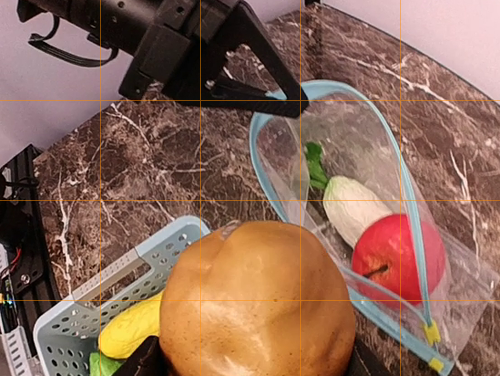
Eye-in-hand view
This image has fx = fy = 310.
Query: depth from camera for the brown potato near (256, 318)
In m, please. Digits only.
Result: 0.063
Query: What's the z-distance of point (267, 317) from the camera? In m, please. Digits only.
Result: 0.063
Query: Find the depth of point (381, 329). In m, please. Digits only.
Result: 0.268
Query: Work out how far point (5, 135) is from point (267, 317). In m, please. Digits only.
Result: 0.655
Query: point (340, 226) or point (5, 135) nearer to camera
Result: point (340, 226)
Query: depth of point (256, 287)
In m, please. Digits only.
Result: 0.066
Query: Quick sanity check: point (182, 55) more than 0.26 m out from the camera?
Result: no
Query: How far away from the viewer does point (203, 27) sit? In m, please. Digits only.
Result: 0.127
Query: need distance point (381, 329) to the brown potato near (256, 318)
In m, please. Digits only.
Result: 0.267
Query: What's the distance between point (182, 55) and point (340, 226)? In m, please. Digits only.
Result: 0.229
